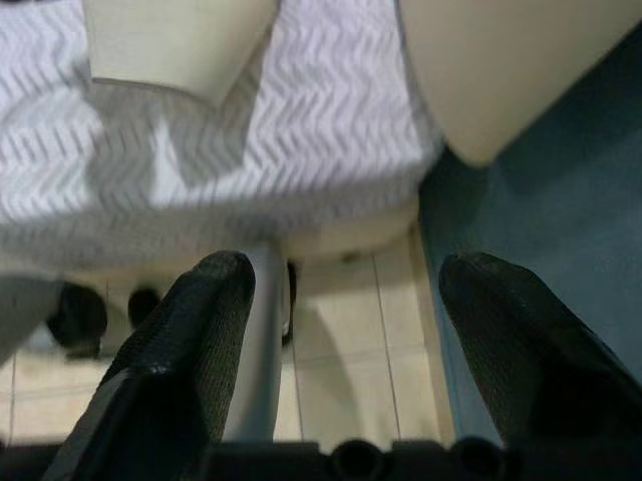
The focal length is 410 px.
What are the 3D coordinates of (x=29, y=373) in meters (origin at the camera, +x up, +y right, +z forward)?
(-0.266, -0.566, 0.782)

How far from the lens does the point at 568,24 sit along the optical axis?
0.211 metres

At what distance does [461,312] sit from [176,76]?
0.951 feet

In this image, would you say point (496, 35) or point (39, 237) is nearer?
point (496, 35)

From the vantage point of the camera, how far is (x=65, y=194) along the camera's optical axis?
41.5cm

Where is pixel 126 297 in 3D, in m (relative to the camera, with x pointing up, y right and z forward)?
(-0.122, -0.388, 0.803)

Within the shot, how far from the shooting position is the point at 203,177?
1.367 ft

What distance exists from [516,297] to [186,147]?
397 millimetres

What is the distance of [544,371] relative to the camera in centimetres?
6.3

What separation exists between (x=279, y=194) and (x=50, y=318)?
284 millimetres

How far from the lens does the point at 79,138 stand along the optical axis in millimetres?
415

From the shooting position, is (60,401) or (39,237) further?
(60,401)

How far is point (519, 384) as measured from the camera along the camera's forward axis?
0.069 metres

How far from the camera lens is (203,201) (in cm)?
42.2

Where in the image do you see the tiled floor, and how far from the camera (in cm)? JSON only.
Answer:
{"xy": [342, 351], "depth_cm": 81.4}

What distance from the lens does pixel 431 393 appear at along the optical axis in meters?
0.800

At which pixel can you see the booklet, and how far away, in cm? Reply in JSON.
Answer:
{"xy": [171, 41], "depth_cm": 30.8}

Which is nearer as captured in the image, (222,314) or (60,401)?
(222,314)

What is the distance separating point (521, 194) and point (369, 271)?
43.3cm
